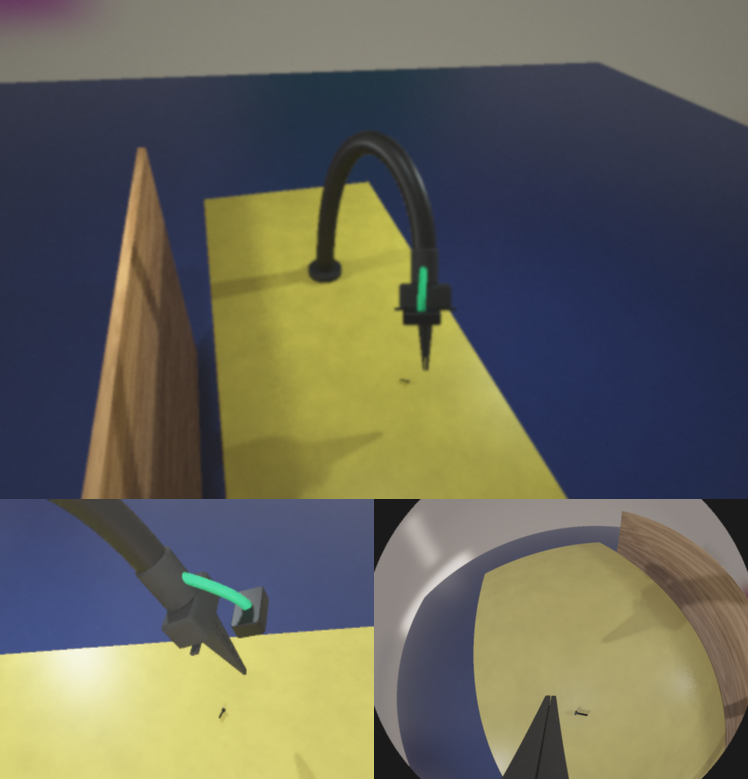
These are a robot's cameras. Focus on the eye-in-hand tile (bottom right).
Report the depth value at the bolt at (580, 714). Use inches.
approx. 6.3in
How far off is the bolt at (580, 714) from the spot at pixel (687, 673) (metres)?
approx. 0.248m
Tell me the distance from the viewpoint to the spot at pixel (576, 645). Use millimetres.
approx. 220mm
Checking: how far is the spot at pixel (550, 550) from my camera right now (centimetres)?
approx. 43.3cm
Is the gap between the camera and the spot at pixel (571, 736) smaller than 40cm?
yep
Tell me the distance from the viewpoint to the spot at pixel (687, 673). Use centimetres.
approx. 15.8cm
